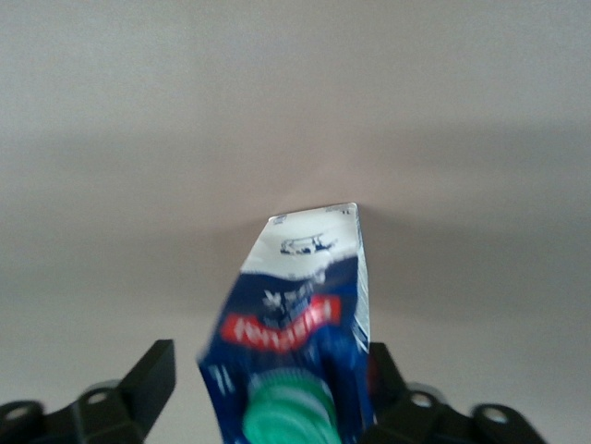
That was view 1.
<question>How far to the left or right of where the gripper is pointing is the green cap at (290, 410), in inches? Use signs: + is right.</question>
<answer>0.3</answer>
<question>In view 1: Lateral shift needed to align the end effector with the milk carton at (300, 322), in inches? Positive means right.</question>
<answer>0.5</answer>
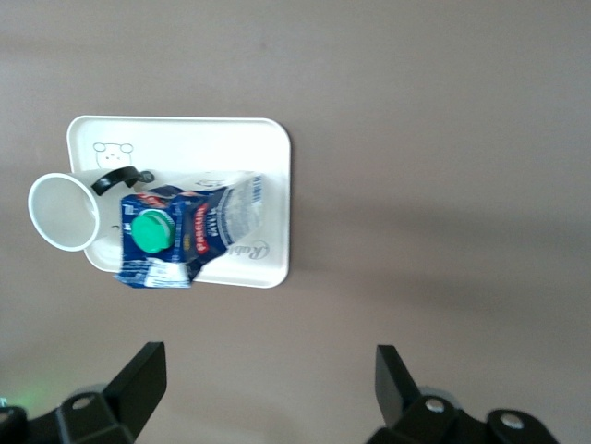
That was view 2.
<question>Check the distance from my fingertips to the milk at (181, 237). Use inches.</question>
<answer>5.8</answer>
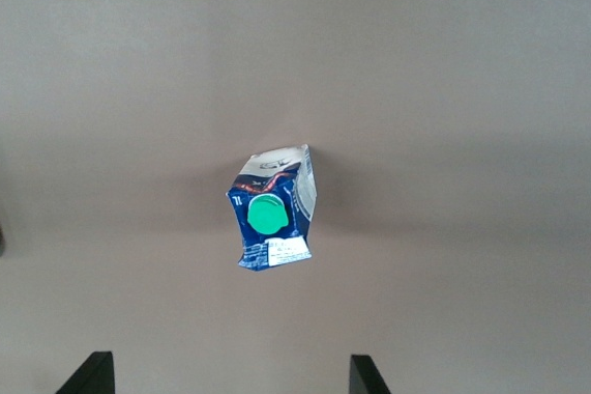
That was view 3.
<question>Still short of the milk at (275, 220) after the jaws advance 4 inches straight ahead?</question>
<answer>yes</answer>
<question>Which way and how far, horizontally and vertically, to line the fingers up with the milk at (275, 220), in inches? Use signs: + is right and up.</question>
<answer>0.9, 1.3</answer>
